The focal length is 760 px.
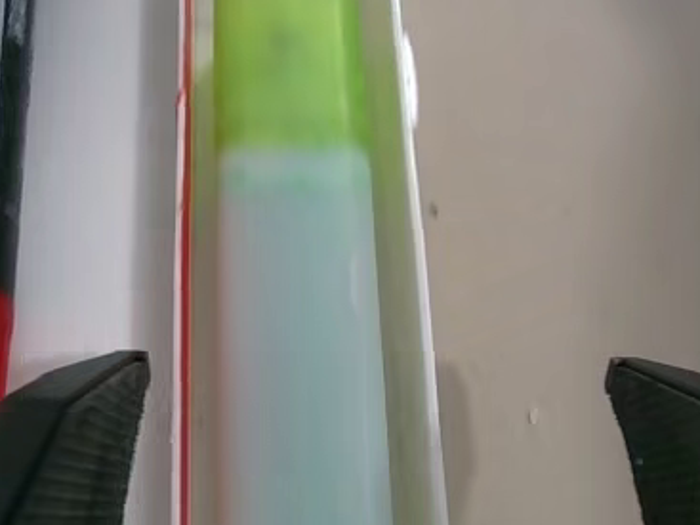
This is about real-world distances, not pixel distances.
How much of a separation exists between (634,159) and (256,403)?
0.086 m

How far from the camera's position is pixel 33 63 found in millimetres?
135

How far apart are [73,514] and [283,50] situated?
90 millimetres

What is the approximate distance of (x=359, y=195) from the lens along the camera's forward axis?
126 mm

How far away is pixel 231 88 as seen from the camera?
0.131m

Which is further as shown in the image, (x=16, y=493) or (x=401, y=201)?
(x=401, y=201)

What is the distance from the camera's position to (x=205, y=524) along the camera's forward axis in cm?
11.0

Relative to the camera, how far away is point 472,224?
5.32 inches

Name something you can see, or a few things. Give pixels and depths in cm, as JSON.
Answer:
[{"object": "light-green marker", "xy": [294, 342], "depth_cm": 11.7}]

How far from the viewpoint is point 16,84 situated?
12.2cm

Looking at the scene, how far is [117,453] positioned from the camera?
8.7 centimetres

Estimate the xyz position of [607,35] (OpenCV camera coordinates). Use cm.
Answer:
(5.1, -4.5, 15.5)

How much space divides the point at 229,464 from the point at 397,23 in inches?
3.24

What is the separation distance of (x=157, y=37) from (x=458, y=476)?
0.306 ft

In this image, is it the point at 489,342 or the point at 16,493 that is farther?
the point at 489,342

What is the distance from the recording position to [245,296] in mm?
118

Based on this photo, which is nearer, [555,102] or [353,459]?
[353,459]

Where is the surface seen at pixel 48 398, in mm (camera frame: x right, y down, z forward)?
(-31, 14, 76)
